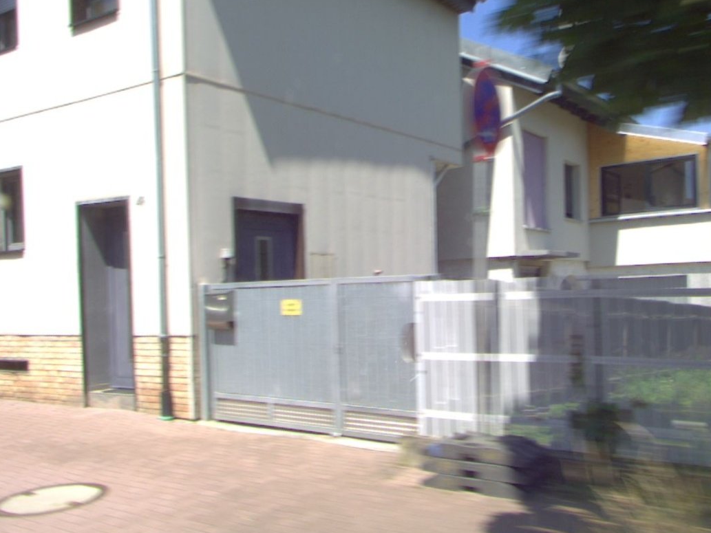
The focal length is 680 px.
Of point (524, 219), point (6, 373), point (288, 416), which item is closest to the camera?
point (288, 416)

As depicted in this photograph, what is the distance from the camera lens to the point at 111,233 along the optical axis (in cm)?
918

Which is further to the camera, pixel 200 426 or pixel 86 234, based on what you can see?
pixel 86 234

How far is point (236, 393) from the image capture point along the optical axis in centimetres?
767

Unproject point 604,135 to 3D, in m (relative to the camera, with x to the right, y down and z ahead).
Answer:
(1.05, -0.53, 2.78)

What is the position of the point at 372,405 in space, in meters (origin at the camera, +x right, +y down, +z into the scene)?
(0.16, 1.27, 6.37)

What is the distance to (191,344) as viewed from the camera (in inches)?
310

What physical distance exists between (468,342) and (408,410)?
52.2 inches

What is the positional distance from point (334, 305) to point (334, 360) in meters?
0.52

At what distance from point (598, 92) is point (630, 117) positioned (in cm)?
16

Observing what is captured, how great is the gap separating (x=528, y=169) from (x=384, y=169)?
4208 mm

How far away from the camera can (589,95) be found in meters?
2.59

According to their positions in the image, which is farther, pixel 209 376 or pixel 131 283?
pixel 131 283

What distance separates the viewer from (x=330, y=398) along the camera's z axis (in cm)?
675

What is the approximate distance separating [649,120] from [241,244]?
6.54 metres

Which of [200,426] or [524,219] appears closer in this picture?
[200,426]

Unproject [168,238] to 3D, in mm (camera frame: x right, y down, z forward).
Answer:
(-2147, -295, 8050)

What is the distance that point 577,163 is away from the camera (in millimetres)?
15074

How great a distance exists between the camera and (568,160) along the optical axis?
14.6 metres

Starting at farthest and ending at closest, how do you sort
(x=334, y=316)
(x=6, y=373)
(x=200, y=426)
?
(x=6, y=373)
(x=200, y=426)
(x=334, y=316)

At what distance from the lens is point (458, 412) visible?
5.60m

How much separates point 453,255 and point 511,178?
1907mm

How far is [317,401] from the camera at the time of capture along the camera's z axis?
22.5ft
